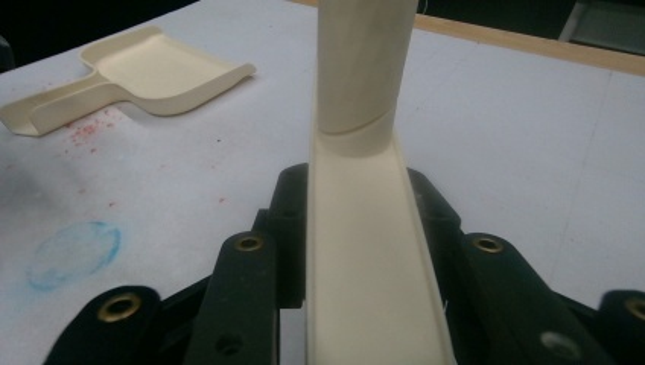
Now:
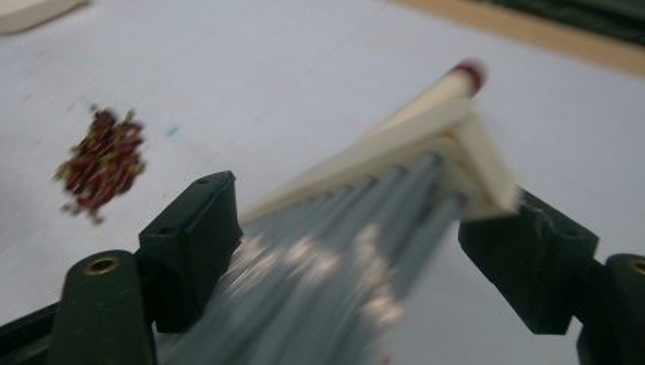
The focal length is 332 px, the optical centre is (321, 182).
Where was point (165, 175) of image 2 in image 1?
hidden
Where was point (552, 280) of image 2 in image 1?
on the gripper
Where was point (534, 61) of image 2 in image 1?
out of view
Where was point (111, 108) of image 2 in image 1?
hidden
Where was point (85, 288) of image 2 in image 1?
on the gripper
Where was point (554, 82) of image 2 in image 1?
out of view
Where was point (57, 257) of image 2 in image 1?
out of view
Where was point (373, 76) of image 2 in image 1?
out of view
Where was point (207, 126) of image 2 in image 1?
hidden
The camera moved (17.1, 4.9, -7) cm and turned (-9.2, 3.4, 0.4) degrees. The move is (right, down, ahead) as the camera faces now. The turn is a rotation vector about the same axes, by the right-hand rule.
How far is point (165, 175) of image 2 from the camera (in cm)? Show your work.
Match in image 1: hidden, so can't triangulate
Estimated depth ~ 22.8 cm
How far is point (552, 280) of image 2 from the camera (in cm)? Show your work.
Match in image 1: it moves with the camera, so can't triangulate
Estimated depth ~ 6.7 cm
